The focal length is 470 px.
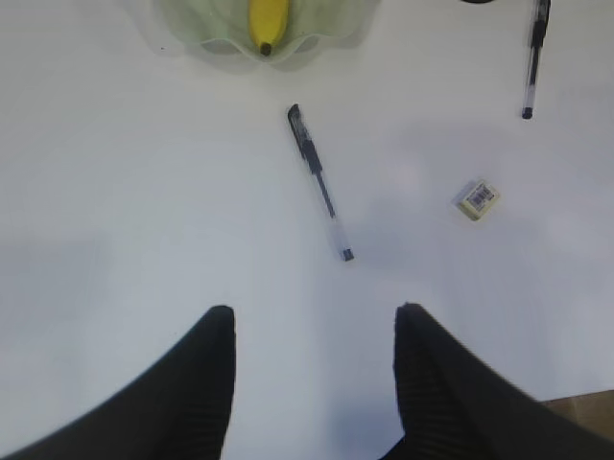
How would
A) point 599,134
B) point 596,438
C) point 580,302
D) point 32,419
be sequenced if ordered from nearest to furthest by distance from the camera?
point 596,438 → point 32,419 → point 580,302 → point 599,134

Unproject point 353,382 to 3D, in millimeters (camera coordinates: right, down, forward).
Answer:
(36, 135, 378)

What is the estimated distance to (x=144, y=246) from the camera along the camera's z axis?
39.1 cm

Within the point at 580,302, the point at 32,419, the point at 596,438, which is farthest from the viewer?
the point at 580,302

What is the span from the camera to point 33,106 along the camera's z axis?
415mm

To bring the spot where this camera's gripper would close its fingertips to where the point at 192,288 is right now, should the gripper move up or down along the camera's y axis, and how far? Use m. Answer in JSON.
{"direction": "down", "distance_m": 0.029}

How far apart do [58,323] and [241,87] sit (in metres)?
0.252

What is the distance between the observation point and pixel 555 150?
455 millimetres

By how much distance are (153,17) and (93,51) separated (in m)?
0.064

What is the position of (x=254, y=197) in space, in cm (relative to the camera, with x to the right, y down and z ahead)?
(-4.7, -1.4, 41.2)

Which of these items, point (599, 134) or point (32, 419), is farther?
point (599, 134)

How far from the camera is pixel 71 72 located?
16.81 inches

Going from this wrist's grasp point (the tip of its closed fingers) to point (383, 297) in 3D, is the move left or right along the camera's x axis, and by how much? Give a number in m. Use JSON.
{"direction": "right", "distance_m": 0.061}

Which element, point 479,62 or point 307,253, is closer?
point 307,253

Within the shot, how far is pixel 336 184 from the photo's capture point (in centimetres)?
42.3

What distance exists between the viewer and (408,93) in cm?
45.7

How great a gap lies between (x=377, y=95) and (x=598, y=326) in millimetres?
283

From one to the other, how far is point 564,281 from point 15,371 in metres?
0.453

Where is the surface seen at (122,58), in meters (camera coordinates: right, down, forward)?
(-0.170, -0.143, 0.436)

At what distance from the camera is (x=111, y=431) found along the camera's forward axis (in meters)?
0.068

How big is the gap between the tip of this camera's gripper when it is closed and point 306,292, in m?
0.275

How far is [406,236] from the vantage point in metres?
0.416

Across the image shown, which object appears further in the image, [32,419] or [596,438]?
[32,419]

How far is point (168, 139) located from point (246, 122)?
7.0 centimetres

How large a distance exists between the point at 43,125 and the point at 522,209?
43.1cm

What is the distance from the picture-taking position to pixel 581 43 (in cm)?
49.5

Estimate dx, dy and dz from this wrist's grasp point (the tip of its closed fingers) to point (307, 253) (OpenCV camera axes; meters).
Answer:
(-0.003, 0.002, 0.282)
